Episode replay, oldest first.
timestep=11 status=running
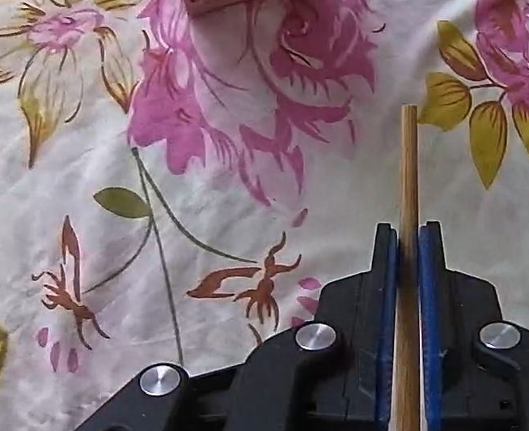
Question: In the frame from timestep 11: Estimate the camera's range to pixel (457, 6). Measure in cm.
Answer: 23.9

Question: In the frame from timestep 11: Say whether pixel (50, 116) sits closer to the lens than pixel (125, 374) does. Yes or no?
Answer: no

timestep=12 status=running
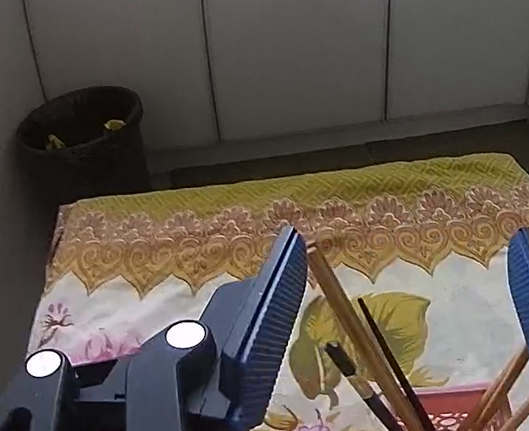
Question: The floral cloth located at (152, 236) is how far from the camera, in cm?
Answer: 57.7

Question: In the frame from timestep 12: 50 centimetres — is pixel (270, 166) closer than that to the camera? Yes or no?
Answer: no

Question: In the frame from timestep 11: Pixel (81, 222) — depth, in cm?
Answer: 21.8

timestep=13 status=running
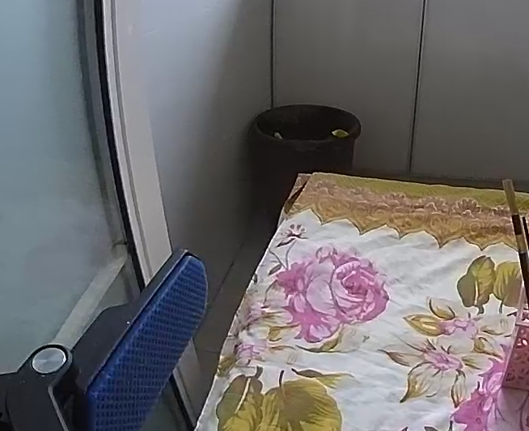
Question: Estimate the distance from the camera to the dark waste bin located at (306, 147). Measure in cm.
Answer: 108.7

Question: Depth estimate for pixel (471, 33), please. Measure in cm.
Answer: 112.6

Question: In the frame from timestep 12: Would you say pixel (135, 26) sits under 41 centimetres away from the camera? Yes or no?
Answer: no

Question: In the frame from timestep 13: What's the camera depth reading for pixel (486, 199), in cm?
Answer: 78.6

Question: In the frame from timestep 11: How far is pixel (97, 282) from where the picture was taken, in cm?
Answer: 20.9

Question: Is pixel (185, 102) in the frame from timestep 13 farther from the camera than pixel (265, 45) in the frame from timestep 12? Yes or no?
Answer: no

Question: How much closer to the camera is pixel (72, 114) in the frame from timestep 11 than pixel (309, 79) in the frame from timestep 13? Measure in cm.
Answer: 108.8

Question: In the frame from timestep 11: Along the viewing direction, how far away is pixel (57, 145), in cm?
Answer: 23.0

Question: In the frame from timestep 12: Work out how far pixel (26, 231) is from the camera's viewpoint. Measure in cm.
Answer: 90.1

